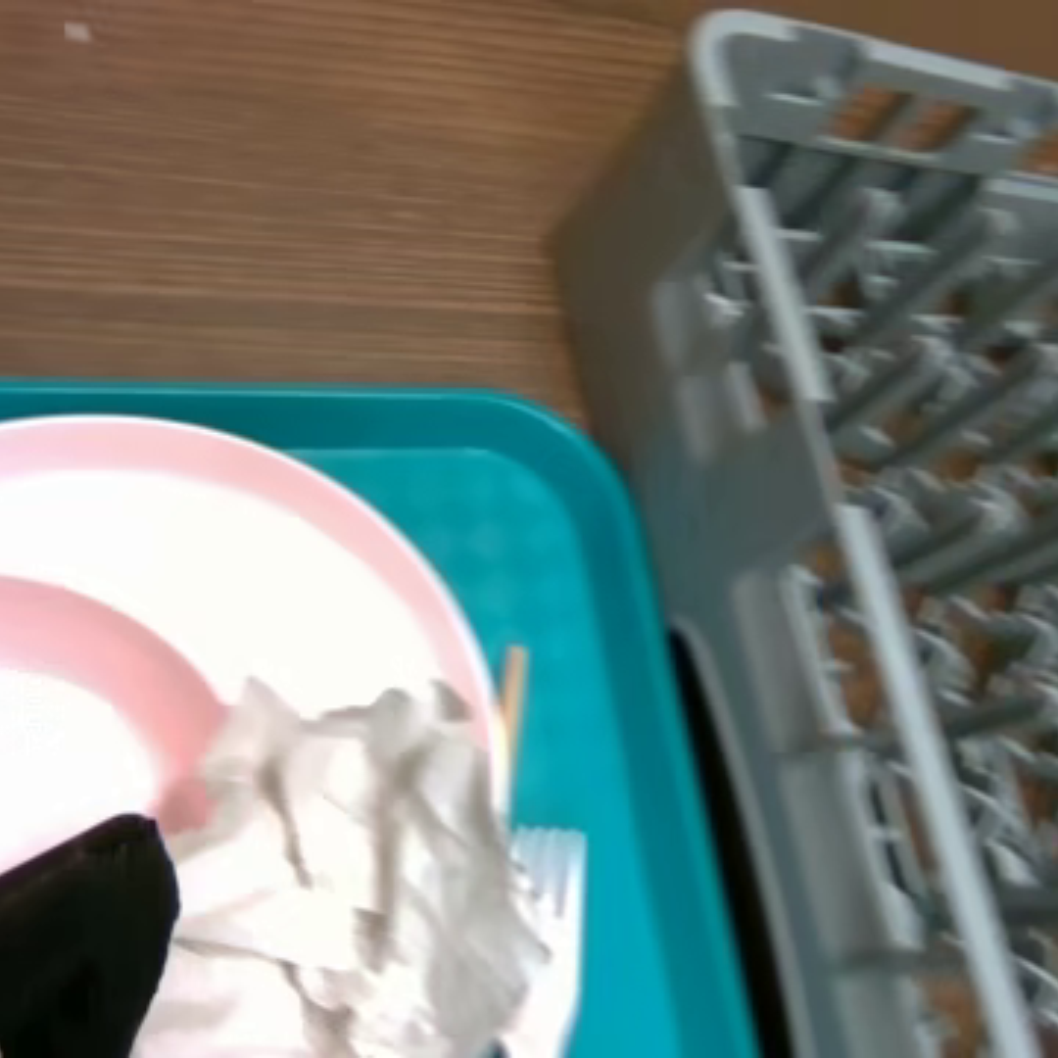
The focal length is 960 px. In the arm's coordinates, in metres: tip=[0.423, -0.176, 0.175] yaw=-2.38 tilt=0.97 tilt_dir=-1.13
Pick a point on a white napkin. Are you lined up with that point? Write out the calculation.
White napkin: at (357, 950)
Spot straight below the gripper: (410, 918)
Error right in the picture ≈ -0.007 m
Error up in the picture ≈ -0.006 m
Picture right, in the arm's axes = (cos(yaw), sin(yaw)) = (cos(-2.38), sin(-2.38)) = (-0.724, -0.690)
Picture up, in the arm's axes = (-sin(yaw), cos(yaw)) = (0.690, -0.724)
Move = error right × picture right + error up × picture up = -0.007 × (-0.724, -0.690) + (-0.006) × (0.690, -0.724) = (0.001, 0.009) m
New position = tip + move = (0.423, -0.176) + (0.001, 0.009) = (0.424, -0.167) m
Distance to move = √(0.001² + 0.009²) = 0.009 m
Lined up (within 0.02 m)? 0.009 < 0.02, so yes
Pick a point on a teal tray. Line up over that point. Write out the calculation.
Teal tray: at (474, 468)
Spot straight below the gripper: (410, 918)
Error right in the picture ≈ 0.024 m
Error up in the picture ≈ 0.139 m
Picture right, in the arm's axes = (cos(yaw), sin(yaw)) = (cos(-2.38), sin(-2.38)) = (-0.724, -0.690)
Picture up, in the arm's axes = (-sin(yaw), cos(yaw)) = (0.690, -0.724)
Move = error right × picture right + error up × picture up = 0.024 × (-0.724, -0.690) + 0.139 × (0.690, -0.724) = (0.079, -0.117) m
New position = tip + move = (0.423, -0.176) + (0.079, -0.117) = (0.502, -0.293) m
Distance to move = √(0.079² + (-0.117)²) = 0.141 m
Lined up before the move (within 0.02 m)? 0.141 ≥ 0.02, so no
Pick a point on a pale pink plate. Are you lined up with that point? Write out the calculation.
Pale pink plate: at (148, 512)
Spot straight below the gripper: (410, 918)
Error right in the picture ≈ -0.063 m
Error up in the picture ≈ 0.098 m
Picture right, in the arm's axes = (cos(yaw), sin(yaw)) = (cos(-2.38), sin(-2.38)) = (-0.724, -0.690)
Picture up, in the arm's axes = (-sin(yaw), cos(yaw)) = (0.690, -0.724)
Move = error right × picture right + error up × picture up = -0.063 × (-0.724, -0.690) + 0.098 × (0.690, -0.724) = (0.113, -0.027) m
New position = tip + move = (0.423, -0.176) + (0.113, -0.027) = (0.536, -0.203) m
Distance to move = √(0.113² + (-0.027)²) = 0.116 m
Lined up (within 0.02 m)? 0.116 ≥ 0.02, so no
